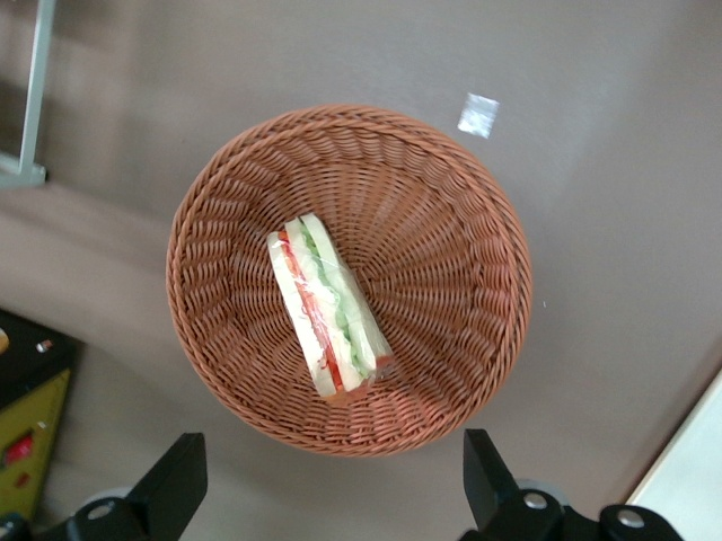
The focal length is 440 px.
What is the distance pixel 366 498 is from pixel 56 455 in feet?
1.128

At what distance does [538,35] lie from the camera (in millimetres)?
343

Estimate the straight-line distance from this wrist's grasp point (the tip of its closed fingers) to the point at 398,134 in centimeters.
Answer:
21.8

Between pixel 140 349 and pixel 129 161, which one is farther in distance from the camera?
pixel 140 349

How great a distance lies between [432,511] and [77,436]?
0.393 metres

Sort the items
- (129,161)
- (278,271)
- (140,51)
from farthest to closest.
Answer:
(129,161) → (140,51) → (278,271)

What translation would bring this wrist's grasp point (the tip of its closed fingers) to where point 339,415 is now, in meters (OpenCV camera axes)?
(-0.012, 0.077, 0.246)

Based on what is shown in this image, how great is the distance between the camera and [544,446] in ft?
1.429

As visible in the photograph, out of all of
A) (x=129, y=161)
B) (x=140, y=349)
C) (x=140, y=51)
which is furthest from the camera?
(x=140, y=349)

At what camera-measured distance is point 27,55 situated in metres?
0.374

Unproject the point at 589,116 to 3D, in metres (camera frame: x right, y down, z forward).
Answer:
(0.184, -0.131, 0.356)

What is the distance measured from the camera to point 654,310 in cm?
39.3

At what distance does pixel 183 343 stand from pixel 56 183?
19.5 cm

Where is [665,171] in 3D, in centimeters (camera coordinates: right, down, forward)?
(25.1, -8.8, 36.3)

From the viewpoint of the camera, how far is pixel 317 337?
1.007ft

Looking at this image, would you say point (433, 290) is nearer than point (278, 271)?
No

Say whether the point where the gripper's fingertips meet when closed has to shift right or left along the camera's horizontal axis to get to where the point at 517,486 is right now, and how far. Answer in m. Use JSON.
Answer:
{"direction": "right", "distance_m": 0.052}

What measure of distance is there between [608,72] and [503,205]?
0.146m

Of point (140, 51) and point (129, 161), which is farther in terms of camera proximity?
point (129, 161)

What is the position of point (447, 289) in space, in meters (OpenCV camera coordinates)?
(0.073, 0.011, 0.388)

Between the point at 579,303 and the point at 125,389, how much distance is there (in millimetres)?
457

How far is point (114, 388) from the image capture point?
1.486 ft

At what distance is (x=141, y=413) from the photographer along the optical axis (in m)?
0.458

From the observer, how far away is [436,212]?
0.372 meters

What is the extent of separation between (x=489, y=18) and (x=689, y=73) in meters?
0.164

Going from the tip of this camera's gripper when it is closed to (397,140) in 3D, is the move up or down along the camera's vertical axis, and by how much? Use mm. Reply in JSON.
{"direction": "up", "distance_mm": 154}

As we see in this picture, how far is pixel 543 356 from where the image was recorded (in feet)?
1.350
